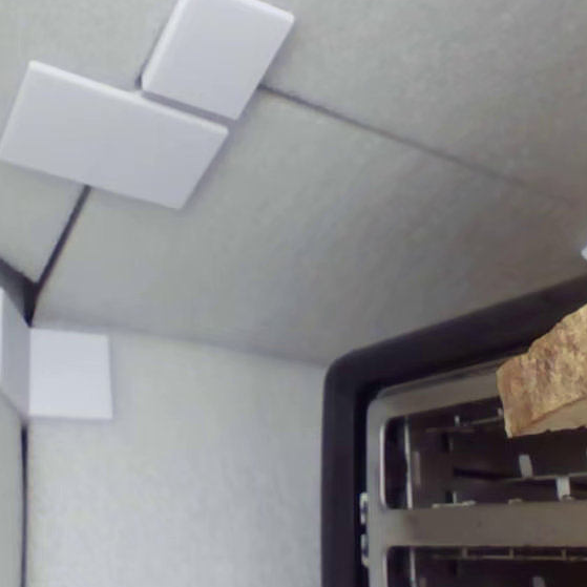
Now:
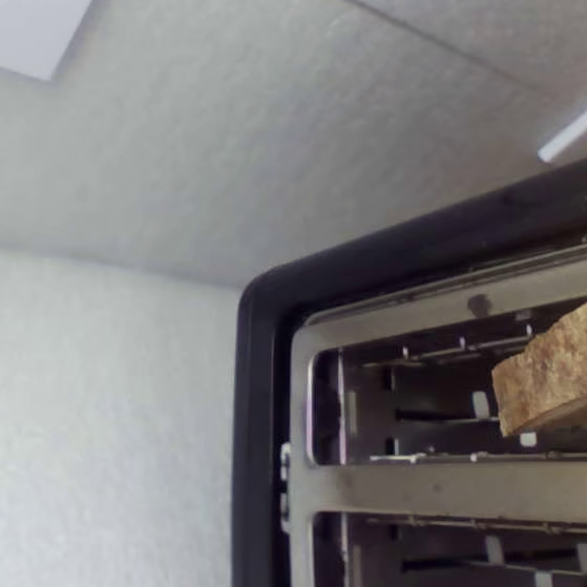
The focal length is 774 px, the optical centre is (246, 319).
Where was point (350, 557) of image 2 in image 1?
[417, 586]
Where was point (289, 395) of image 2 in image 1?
[365, 454]
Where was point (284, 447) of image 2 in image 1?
[362, 497]
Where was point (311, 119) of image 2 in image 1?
[382, 230]
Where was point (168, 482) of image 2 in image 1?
[266, 528]
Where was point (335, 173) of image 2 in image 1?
[404, 271]
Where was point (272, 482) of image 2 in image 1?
[354, 525]
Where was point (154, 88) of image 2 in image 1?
[259, 212]
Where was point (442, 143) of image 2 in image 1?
[495, 245]
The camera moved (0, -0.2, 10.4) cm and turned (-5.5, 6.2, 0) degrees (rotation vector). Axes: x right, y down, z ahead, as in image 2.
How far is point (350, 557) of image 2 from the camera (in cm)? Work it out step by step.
Same point in image 1: (417, 586)
Lens distortion: small
Without the rotation = (417, 586) rotated by (5.5, -6.2, 0) degrees = (327, 501)
Shift in y = 501 − 557 = -56 px
Pixels from centre = 501 − 319 = 182 px
Depth = (focal length × move down − pixels from centre × move ahead) / shift = (774 × (-0.2) − 182 × 10.4) / (-56) = (-154.8 − 1892.8) / (-56) = -2047.6 / (-56) = 36.6 cm
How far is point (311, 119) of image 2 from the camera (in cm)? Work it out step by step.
Same point in image 1: (382, 230)
Lens distortion: small
Without the rotation = (382, 230) rotated by (5.5, -6.2, 0) degrees = (298, 155)
Shift in y = 155 − 119 = 36 px
Pixels from centre = 155 − 319 = -164 px
Depth = (focal length × move down − pixels from centre × move ahead) / shift = (774 × (-0.2) − (-164) × 10.4) / 36 = (-154.8 − (-1705.6)) / 36 = 1550.8 / 36 = 43.1 cm
